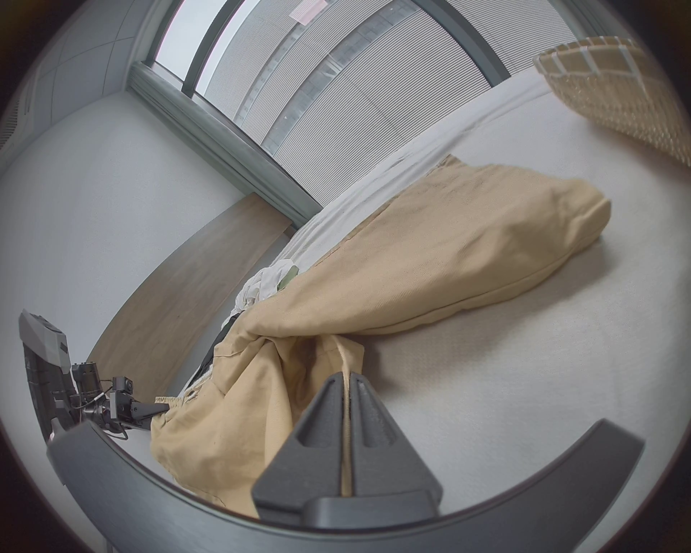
Where along the depth axis is the spot at (242, 172), counting from the camera? -> 112.3 centimeters
Which is farther out, the spot at (226, 223) or the spot at (283, 326)? -> the spot at (226, 223)
Compared with the spot at (191, 161), is the spot at (468, 381) closer to the camera? -> yep
I want to know how far the spot at (406, 364) is from the camera. -> 9.6 centimeters
